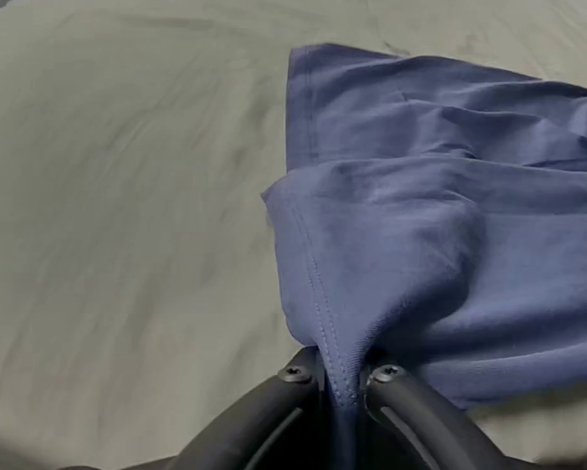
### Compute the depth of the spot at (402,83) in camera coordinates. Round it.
About 0.26m

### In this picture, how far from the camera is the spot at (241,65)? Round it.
About 0.31m

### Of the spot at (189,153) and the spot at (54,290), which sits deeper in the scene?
The spot at (189,153)

